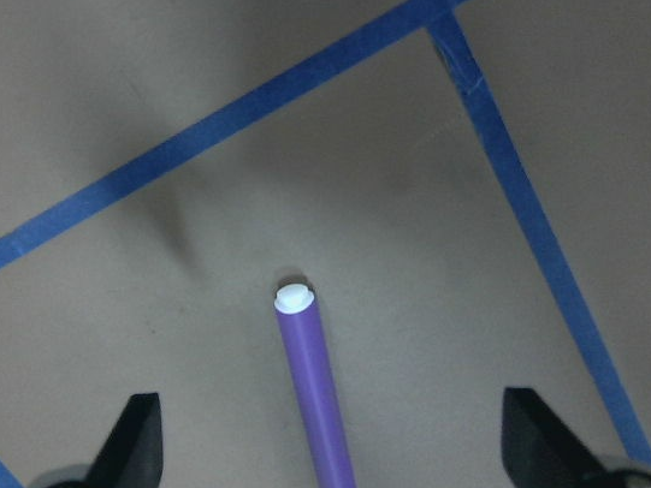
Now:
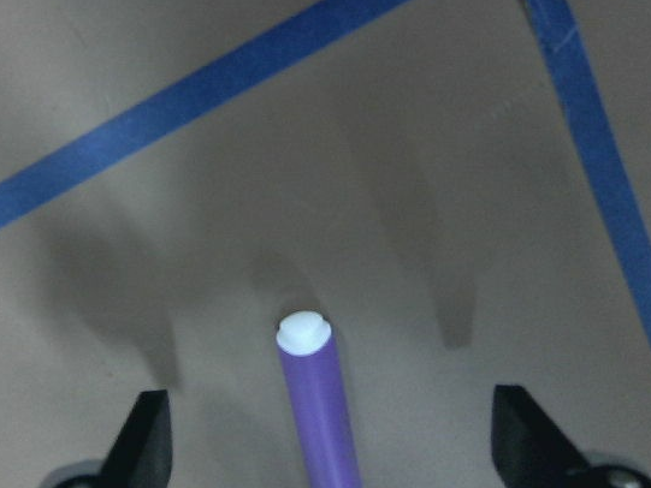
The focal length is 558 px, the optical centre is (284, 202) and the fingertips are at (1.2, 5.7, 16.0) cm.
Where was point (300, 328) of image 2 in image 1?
[291, 295]
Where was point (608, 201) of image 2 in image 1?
[517, 200]
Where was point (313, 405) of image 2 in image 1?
[302, 353]
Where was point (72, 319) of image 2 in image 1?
[128, 291]
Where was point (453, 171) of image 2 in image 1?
[400, 178]
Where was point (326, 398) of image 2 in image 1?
[311, 347]
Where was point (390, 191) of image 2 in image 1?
[355, 193]
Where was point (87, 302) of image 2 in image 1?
[139, 278]
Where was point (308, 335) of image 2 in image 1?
[297, 300]
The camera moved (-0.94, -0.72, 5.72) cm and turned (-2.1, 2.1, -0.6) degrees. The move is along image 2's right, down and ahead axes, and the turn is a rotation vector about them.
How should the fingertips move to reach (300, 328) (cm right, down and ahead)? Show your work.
Match in image 1: (291, 295)
Lens distortion: small
With the camera's turn undone = (291, 295) rotated by (2.1, -2.1, 0.6) degrees = (270, 274)
Shift in y = 274 - 328 = -54 px
Pixels from centre = 274 - 202 = 72 px
Depth = (focal length · move down - pixels from centre · move ahead) / shift = (558 · (-0.72) - 72 · 5.72) / (-54) = (-401.76 - 411.84) / (-54) = -813.6 / (-54) = 15.1 cm
Right of the camera = (x - centre x) · depth / focal length = (300 - 284) · 15.1 / 558 = 0.4 cm
Down from the camera = (y - centre y) · depth / focal length = (328 - 202) · 15.1 / 558 = 3.4 cm
Offset = (right, down, depth) - fingertips = (0.4, 3.4, 15.1) - (1.2, 5.7, 16.0) = (-0.8, -2.3, -0.9) cm
Between the fingers? no
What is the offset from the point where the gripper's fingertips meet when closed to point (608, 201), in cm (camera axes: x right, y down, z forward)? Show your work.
Match in image 1: (517, 200)
Lens distortion: small
With the camera's turn undone = (517, 200) rotated by (2.1, -2.1, 0.6) degrees = (494, 182)
Shift in x = 494 - 608 = -114 px
Pixels from centre = 494 - 284 = 210 px
Depth = (focal length · move right - pixels from centre · move ahead) / shift = (558 · (-0.94) - 210 · 5.72) / (-114) = (-524.52 - 1201.2) / (-114) = -1725.72 / (-114) = 15.1 cm
Right of the camera = (x - centre x) · depth / focal length = (608 - 284) · 15.1 / 558 = 8.8 cm
Down from the camera = (y - centre y) · depth / focal length = (201 - 202) · 15.1 / 558 = 0.0 cm
Offset = (right, down, depth) - fingertips = (8.8, 0.0, 15.1) - (1.2, 5.7, 16.0) = (7.6, -5.7, -0.9) cm
Between the fingers? no
